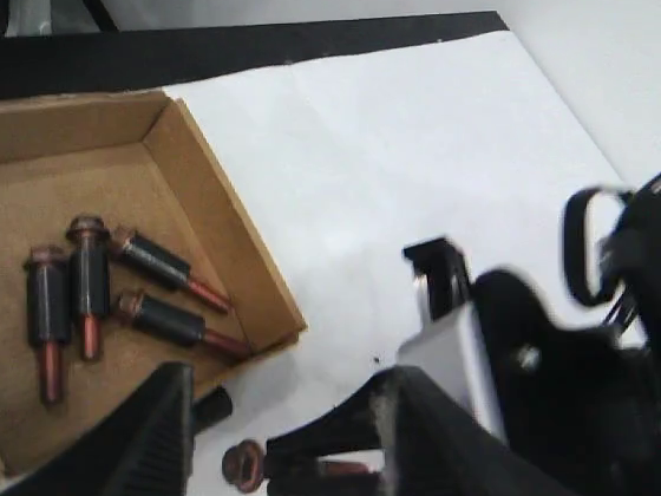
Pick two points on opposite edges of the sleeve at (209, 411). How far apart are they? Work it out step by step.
Real size ≈ 1.4 cm
Edge pixels: (201, 398), (217, 423)
Size in the image = sqrt((217 - 201)^2 + (423 - 398)^2) = 30 px
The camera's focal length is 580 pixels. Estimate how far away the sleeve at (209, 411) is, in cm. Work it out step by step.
Distance from the camera = focal length * real size / size in the image = 580 * 1.4 / 30 = 27.1 cm
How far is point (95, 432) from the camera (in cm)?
8.8
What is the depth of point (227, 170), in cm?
37.5
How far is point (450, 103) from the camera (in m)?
0.55
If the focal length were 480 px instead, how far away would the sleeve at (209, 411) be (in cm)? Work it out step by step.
Distance from the camera = focal length * real size / size in the image = 480 * 1.4 / 30 = 22.4 cm
